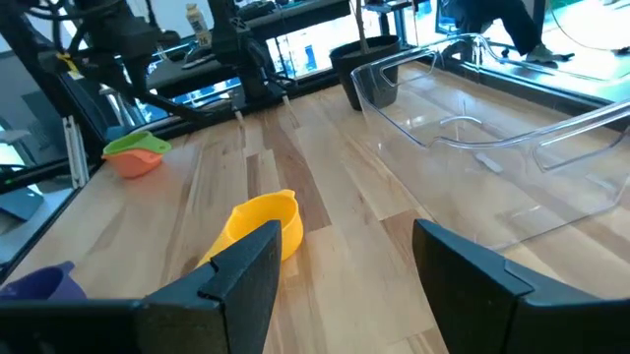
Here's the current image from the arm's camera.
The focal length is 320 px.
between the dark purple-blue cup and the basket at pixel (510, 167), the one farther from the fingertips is the dark purple-blue cup.
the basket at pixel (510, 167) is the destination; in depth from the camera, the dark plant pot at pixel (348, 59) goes closer
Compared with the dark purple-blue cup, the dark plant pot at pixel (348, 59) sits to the right in the photo.
